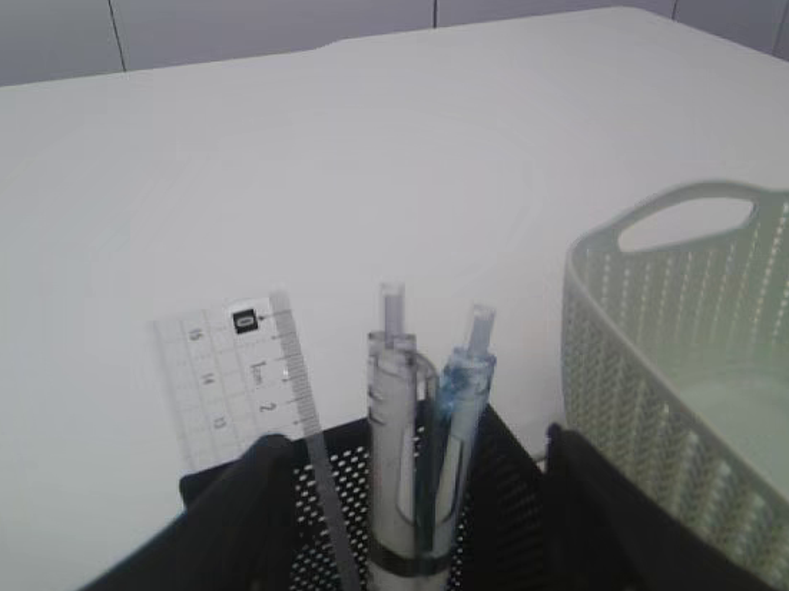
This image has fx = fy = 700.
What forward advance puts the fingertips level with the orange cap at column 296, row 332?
This photo doesn't show any orange cap.

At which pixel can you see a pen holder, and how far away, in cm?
column 506, row 477, 16.2 centimetres

